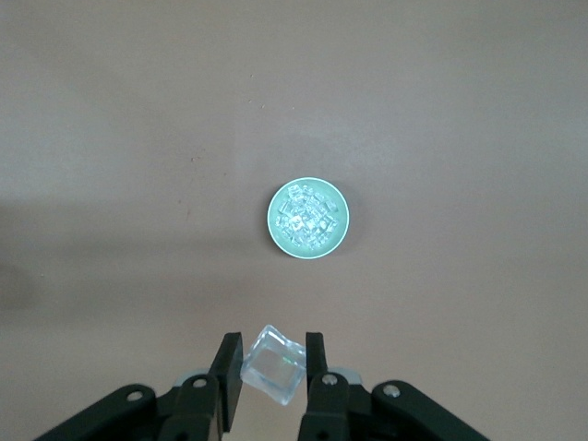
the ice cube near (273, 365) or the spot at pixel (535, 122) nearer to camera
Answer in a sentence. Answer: Of the ice cube near (273, 365) and the spot at pixel (535, 122), nearest the camera position is the ice cube near (273, 365).
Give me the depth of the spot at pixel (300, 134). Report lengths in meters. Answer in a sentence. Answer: Seen from the camera, the spot at pixel (300, 134) lies at a depth of 0.624 m.
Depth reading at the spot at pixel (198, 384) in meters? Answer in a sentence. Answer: The range from the camera to the spot at pixel (198, 384) is 0.115 m.
